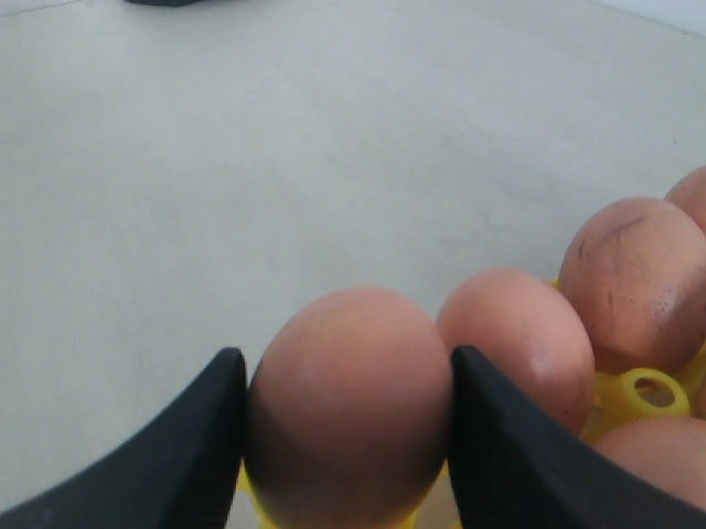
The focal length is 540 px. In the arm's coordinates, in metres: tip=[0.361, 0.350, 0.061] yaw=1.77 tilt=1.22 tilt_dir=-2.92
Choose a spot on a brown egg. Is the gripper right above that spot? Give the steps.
Brown egg: at (348, 419)
Spot straight below the gripper: (348, 386)
Gap right in the image ≈ 0.001 m
Gap up in the image ≈ -0.019 m
Image right, in the arm's axes = (cos(yaw), sin(yaw)) = (cos(1.77), sin(1.77)) = (-0.198, 0.980)
Image up, in the arm's axes = (-sin(yaw), cos(yaw)) = (-0.980, -0.198)
Move = gap right × image right + gap up × image up = 0.001 × (-0.198, 0.980) + (-0.019) × (-0.980, -0.198) = (0.018, 0.005) m
Target = tip + move = (0.361, 0.350) + (0.018, 0.005) = (0.379, 0.355) m
Distance to move = √(0.018² + 0.005²) = 0.019 m
Lined up (within 0.02 m)? 0.019 < 0.02, so yes
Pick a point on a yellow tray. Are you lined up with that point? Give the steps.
Yellow tray: at (651, 388)
Spot straight below the gripper: (348, 386)
Gap right in the image ≈ 0.078 m
Gap up in the image ≈ 0.014 m
Image right, in the arm's axes = (cos(yaw), sin(yaw)) = (cos(1.77), sin(1.77)) = (-0.198, 0.980)
Image up, in the arm's axes = (-sin(yaw), cos(yaw)) = (-0.980, -0.198)
Move = gap right × image right + gap up × image up = 0.078 × (-0.198, 0.980) + 0.014 × (-0.980, -0.198) = (-0.029, 0.074) m
Target = tip + move = (0.361, 0.350) + (-0.029, 0.074) = (0.332, 0.424) m
Distance to move = √((-0.029)² + 0.074²) = 0.079 m
Lined up (within 0.02 m)? 0.079 ≥ 0.02, so no
